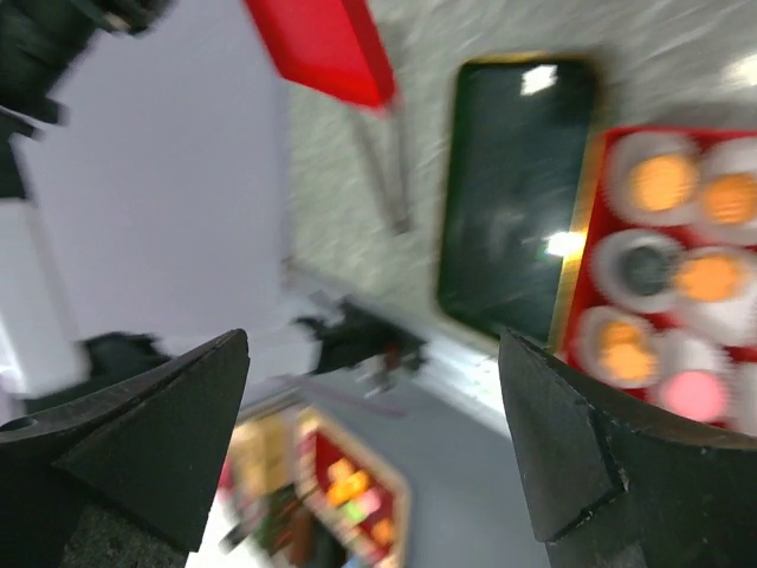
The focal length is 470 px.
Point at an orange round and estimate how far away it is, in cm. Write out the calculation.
Location: (664, 180)
Edges: (663, 155), (663, 211)
Size in the image = 211 - 155 = 56 px
Physical size ≈ 4.7 cm
Depth = focal length * physical size / size in the image = 470 * 4.7 / 56 = 39.4 cm
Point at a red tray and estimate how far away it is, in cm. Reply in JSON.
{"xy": [603, 224], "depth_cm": 42.2}
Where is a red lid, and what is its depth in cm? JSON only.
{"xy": [324, 46], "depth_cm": 25.8}
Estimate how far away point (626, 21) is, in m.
0.399
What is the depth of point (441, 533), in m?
0.749
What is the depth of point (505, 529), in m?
0.639
